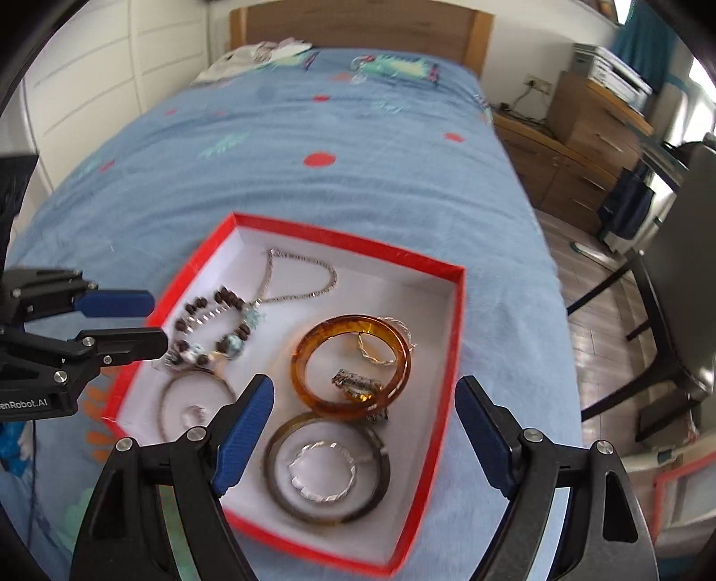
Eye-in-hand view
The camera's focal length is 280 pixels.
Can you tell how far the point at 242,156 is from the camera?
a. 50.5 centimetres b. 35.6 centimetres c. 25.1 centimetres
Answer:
b
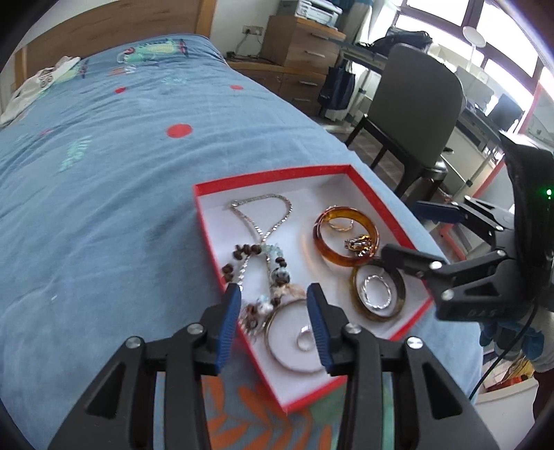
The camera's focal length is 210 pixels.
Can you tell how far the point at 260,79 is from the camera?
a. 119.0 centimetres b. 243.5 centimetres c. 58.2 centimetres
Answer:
a
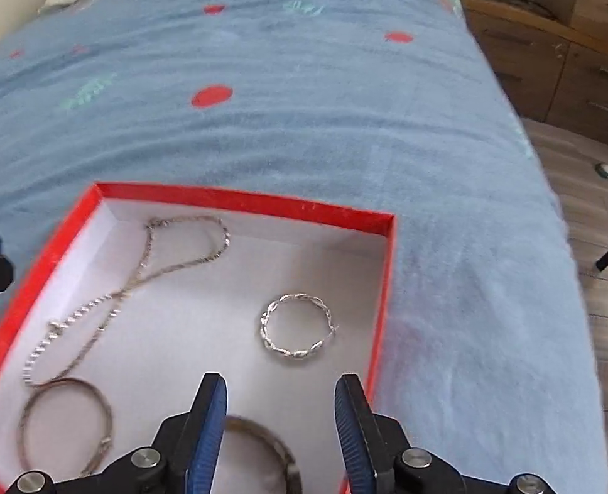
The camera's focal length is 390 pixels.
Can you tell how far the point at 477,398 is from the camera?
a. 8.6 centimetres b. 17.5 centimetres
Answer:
b
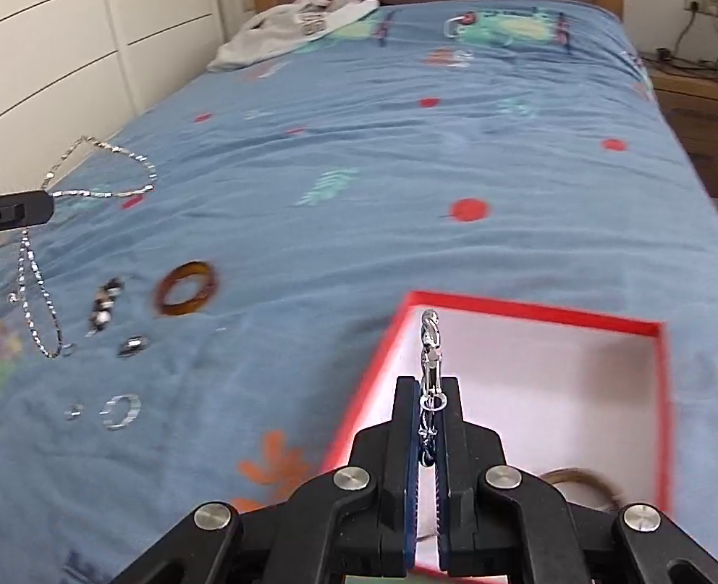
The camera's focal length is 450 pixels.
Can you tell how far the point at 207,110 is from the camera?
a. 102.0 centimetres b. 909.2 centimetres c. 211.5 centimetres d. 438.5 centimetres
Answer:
a
